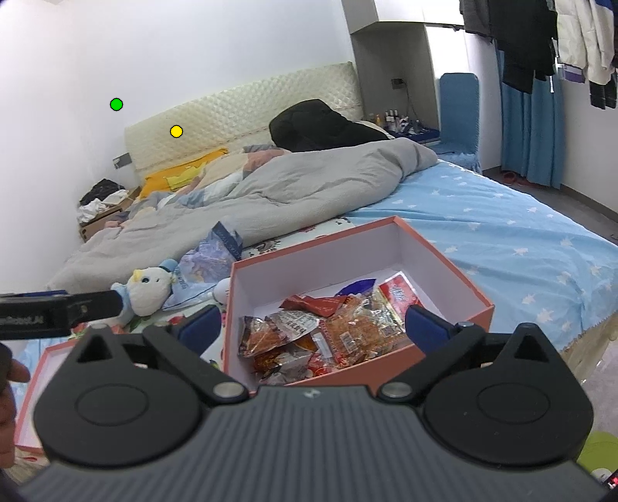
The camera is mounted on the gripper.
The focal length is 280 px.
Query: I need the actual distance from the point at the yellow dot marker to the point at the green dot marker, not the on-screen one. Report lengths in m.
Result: Looks like 0.63 m.
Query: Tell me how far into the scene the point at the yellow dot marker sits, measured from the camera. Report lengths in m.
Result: 1.81 m.
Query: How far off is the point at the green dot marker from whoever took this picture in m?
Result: I'd say 1.67 m.
